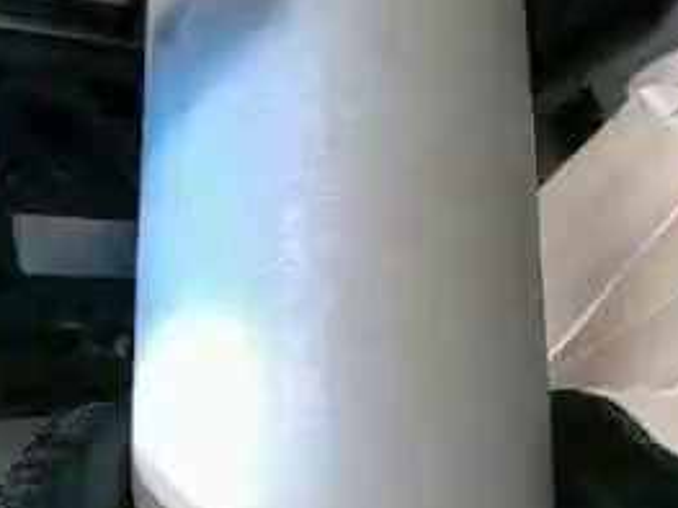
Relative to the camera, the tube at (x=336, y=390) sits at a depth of 3 inches.
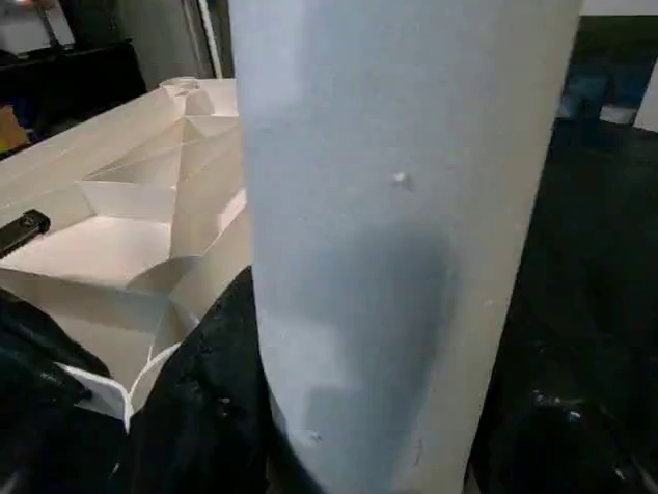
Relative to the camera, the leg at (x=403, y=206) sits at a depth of 2 inches.
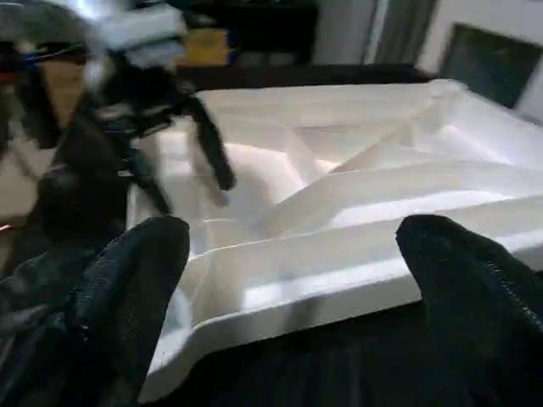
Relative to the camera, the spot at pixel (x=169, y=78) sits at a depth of 11 inches.
